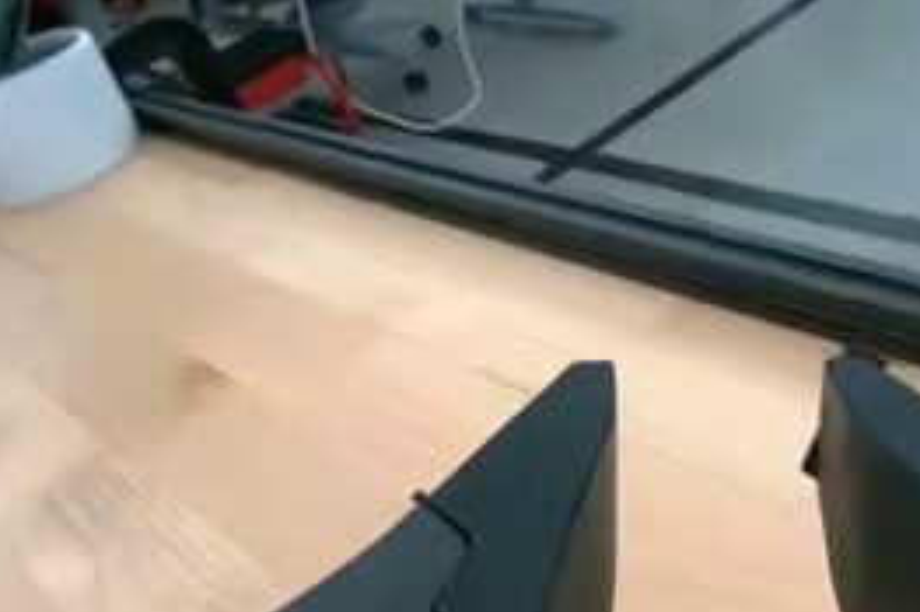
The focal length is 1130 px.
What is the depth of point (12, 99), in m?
0.63
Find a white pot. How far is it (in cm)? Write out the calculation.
Pixel: (33, 124)
Edges: (12, 74), (70, 190)
Size in the image = sqrt((70 - 12)^2 + (190 - 74)^2) = 130 px
Actual size: about 7.3 cm
Distance = focal length * actual size / size in the image = 1130 * 7.3 / 130 = 63.5 cm
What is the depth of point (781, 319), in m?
0.38
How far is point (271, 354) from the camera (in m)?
0.44
